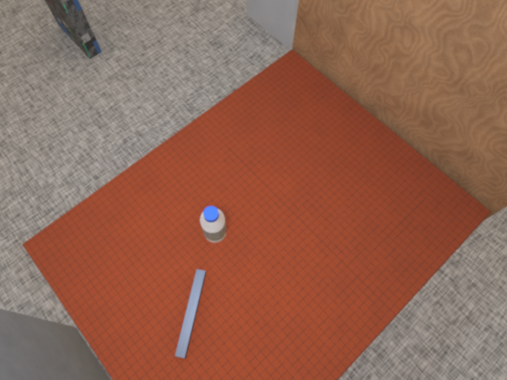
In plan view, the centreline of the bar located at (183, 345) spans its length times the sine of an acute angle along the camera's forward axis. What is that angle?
79 degrees
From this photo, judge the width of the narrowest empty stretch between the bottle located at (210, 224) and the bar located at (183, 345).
7 cm
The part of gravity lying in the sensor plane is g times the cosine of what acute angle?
67 degrees
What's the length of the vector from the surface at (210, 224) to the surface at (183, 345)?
24 cm
